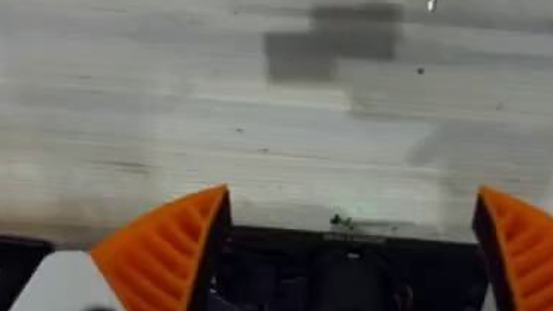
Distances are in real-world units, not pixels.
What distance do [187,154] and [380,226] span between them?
14.3cm

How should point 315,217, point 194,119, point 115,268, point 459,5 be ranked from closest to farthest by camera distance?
point 115,268, point 459,5, point 194,119, point 315,217

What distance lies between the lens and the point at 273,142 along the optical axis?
356 millimetres

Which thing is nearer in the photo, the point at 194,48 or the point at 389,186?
the point at 194,48

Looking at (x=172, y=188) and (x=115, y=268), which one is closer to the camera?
(x=115, y=268)

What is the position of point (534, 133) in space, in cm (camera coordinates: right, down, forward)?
(16.1, -1.4, 32.6)

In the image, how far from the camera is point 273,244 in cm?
38.8

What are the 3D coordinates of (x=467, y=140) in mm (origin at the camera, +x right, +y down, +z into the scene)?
(121, -10, 335)

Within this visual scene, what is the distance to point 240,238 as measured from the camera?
391mm

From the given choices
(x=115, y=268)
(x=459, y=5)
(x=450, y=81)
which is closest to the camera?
(x=115, y=268)

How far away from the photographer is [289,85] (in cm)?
33.3

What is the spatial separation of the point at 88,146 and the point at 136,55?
0.078 meters

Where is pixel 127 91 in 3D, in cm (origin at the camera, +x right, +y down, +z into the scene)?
(-9.1, -3.9, 35.0)

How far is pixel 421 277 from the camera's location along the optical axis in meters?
0.381

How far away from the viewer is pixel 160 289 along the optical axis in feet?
0.441

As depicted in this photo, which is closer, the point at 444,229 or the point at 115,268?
the point at 115,268

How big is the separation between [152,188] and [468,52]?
0.747 feet

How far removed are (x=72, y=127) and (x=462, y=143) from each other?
9.92 inches

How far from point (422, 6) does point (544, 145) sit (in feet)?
0.399

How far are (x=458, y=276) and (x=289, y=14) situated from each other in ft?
0.715

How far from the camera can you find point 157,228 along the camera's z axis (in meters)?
0.155

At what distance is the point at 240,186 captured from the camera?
378 mm

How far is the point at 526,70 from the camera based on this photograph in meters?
0.306
